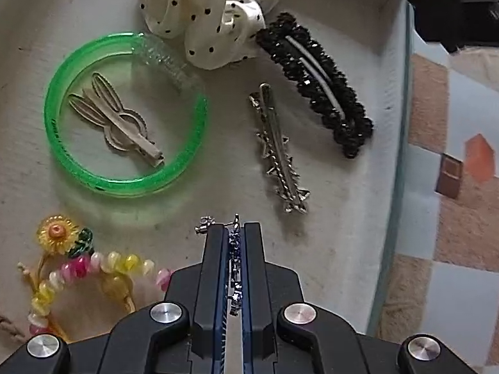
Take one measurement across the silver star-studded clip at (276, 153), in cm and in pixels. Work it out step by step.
True size ≈ 6.3 cm
Endpoints: (254, 93), (298, 212)
Size in the image = √((298 − 254)² + (212 − 93)²) = 127 px
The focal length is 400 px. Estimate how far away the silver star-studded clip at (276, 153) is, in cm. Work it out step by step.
Distance from the camera = focal length × true size / size in the image = 400 × 6.3 / 127 = 19.8 cm
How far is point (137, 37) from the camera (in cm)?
18.0
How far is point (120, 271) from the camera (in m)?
0.152
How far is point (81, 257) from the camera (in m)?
0.150
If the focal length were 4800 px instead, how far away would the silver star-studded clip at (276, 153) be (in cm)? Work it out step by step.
Distance from the camera = focal length × true size / size in the image = 4800 × 6.3 / 127 = 238.1 cm
